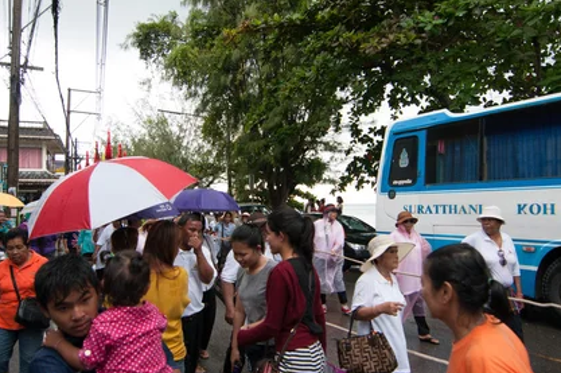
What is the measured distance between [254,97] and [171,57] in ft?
14.3

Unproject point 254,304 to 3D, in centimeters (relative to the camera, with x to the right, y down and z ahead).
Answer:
(-17, 78, 306)

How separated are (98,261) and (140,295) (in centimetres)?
473

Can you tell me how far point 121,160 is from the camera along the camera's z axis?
11.6ft

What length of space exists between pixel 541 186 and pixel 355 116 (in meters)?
6.44

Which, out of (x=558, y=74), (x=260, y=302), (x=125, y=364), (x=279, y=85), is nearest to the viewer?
(x=125, y=364)

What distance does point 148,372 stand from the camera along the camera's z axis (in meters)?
1.79

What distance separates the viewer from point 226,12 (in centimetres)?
1928

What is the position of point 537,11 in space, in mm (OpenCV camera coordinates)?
(4008, -2731, 7321)

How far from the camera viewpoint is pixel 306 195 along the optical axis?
24420 mm

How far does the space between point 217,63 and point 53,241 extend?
11.8 m

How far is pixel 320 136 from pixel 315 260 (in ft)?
39.6

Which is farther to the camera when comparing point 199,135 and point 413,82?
point 199,135

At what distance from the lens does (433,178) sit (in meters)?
7.91

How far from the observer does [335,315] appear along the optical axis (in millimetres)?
7343

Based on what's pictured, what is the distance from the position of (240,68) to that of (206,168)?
8824 millimetres

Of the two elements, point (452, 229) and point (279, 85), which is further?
point (279, 85)

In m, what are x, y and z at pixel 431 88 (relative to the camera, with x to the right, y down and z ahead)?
(3.12, -2.04, 9.67)

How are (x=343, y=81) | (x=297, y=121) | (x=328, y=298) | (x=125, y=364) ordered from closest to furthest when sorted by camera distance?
(x=125, y=364), (x=328, y=298), (x=343, y=81), (x=297, y=121)

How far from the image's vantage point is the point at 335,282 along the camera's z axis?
25.0 feet

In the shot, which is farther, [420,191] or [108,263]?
[420,191]

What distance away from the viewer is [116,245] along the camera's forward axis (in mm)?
4229

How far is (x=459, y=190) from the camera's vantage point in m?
7.48
